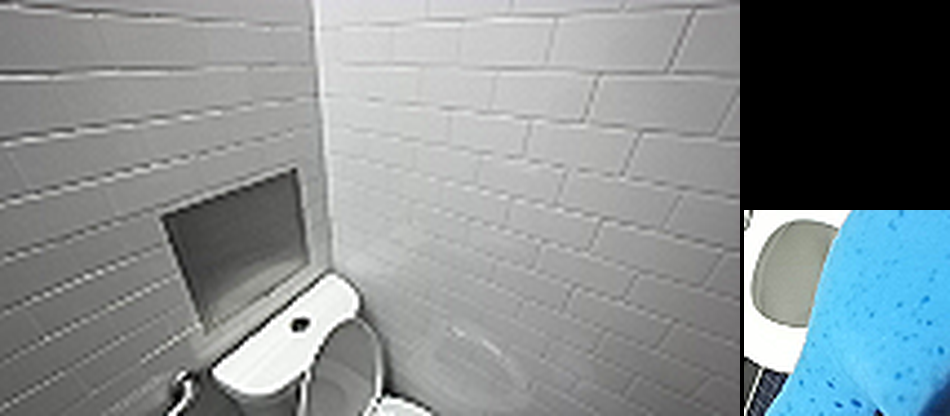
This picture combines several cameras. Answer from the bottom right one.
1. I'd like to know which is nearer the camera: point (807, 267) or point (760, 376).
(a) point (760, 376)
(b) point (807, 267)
(b) point (807, 267)
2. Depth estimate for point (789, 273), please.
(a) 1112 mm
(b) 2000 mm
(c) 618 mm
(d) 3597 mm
(c) 618 mm
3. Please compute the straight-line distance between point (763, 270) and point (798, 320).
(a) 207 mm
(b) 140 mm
(b) 140 mm
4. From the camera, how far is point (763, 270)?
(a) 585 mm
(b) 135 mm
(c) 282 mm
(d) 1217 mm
(a) 585 mm
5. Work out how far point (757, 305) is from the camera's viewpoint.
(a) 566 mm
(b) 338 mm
(a) 566 mm
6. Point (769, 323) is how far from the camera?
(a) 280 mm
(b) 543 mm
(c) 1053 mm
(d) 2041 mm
(b) 543 mm
